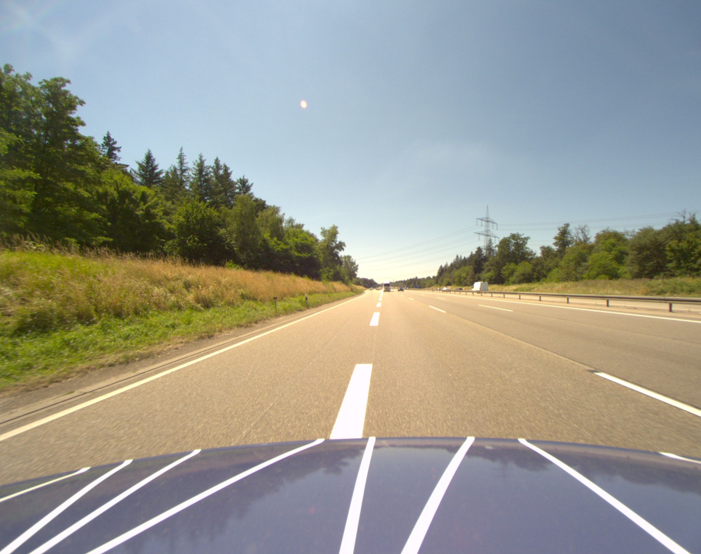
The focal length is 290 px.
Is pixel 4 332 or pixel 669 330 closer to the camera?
pixel 4 332

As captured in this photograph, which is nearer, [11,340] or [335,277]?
[11,340]

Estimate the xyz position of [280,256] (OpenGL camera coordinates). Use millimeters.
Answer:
(-10684, 3180, -46722)

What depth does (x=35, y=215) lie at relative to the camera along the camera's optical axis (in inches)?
783

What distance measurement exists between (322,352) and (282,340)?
2465mm

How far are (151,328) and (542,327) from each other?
1277 cm

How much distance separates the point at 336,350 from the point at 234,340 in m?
4.09

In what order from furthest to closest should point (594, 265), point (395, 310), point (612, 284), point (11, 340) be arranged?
point (594, 265) → point (612, 284) → point (395, 310) → point (11, 340)

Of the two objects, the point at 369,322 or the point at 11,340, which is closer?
the point at 11,340

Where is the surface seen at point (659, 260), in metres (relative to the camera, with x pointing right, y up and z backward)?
(61.44, 3.23, -53.45)

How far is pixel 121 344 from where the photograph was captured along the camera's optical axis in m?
7.69

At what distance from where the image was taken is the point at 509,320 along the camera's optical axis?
12.2m

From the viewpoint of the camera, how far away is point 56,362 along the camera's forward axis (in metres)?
6.07

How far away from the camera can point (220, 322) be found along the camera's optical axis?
1163 centimetres

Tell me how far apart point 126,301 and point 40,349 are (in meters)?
3.15

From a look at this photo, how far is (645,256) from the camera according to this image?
52804 millimetres

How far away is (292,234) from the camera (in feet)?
175

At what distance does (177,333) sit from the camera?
9492 mm

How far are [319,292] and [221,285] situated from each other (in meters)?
20.1

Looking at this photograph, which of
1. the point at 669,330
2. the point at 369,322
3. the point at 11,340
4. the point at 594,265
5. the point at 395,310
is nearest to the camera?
the point at 11,340

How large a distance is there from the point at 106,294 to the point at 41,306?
158cm

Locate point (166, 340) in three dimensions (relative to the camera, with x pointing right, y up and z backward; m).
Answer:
(-5.19, -1.84, -8.66)

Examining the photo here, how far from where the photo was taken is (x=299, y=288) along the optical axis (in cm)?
2834
